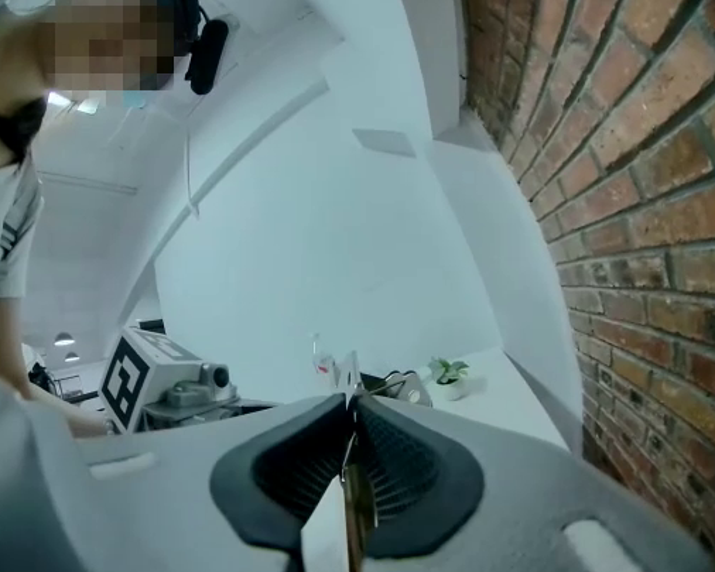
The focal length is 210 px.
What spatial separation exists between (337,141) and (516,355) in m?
1.05

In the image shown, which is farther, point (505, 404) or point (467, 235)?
point (467, 235)

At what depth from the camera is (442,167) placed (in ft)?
1.85

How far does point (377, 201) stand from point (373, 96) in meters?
0.39

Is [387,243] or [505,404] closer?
[505,404]

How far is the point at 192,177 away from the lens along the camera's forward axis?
1.26m

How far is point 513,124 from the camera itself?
1.153ft

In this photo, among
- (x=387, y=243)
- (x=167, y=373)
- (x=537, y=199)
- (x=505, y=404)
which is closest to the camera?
(x=167, y=373)

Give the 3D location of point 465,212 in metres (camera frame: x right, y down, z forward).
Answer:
(0.300, -0.205, 0.546)

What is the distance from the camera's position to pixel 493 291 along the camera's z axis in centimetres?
52.3

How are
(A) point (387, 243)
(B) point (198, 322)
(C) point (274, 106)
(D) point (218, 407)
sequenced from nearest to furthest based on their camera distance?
(D) point (218, 407) < (A) point (387, 243) < (C) point (274, 106) < (B) point (198, 322)

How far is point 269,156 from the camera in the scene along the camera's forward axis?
1.01m

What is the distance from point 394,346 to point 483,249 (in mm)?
456

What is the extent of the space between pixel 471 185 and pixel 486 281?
27.1cm

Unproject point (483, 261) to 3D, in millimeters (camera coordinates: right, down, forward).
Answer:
(342, -67, 532)

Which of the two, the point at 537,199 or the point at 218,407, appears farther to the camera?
the point at 537,199

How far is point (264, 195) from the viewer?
1.02 m

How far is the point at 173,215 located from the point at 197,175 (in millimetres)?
452

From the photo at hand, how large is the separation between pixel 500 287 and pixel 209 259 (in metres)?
1.54

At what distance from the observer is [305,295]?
3.057 feet

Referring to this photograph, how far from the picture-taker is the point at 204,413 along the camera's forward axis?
13.0 cm

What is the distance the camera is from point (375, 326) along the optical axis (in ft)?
2.64

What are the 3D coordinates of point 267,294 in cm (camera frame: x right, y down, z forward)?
(-45.2, 4.1, 102.6)
